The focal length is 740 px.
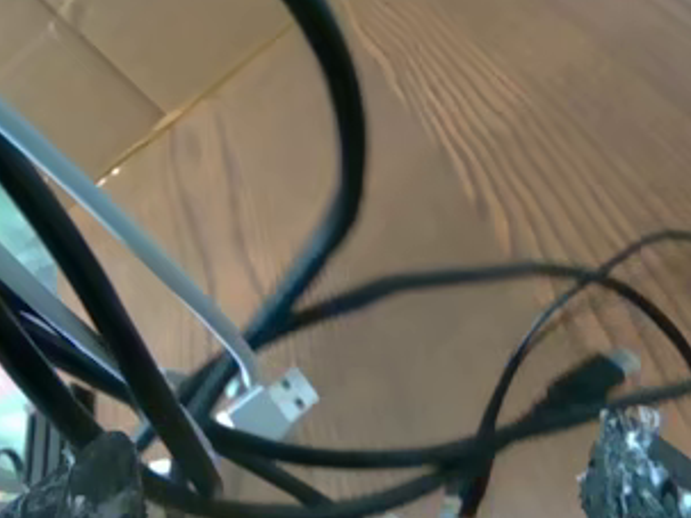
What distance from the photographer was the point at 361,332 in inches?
20.85

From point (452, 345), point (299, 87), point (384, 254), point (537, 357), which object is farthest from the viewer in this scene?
point (299, 87)

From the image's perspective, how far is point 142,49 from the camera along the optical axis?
2.873 feet

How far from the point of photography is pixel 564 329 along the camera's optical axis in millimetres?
433

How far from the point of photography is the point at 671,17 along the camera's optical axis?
52.2 centimetres

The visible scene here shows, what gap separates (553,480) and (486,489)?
0.04 m

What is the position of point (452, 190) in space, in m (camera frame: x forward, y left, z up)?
(0.557, -0.081, 0.052)

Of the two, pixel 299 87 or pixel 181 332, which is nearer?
pixel 181 332

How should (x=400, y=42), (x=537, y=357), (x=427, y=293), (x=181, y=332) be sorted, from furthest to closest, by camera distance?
(x=400, y=42) > (x=181, y=332) > (x=427, y=293) > (x=537, y=357)

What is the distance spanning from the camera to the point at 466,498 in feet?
1.35

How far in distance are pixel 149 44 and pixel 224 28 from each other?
92 millimetres

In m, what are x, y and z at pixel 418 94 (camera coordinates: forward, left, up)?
(0.653, -0.065, 0.146)

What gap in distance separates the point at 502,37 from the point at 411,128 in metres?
0.11

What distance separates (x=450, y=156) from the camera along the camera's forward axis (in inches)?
22.87

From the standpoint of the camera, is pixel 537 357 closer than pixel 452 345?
Yes

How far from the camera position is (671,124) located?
469mm

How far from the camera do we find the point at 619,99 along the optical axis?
50.9 cm

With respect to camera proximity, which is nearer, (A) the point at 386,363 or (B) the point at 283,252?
(A) the point at 386,363

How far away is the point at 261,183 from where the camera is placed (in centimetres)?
72.6

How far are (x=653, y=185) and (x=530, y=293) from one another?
10.0cm

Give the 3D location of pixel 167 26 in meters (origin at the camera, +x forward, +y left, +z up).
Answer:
(0.867, 0.211, 0.277)

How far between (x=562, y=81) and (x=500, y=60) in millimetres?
75

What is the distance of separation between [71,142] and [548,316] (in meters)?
0.70
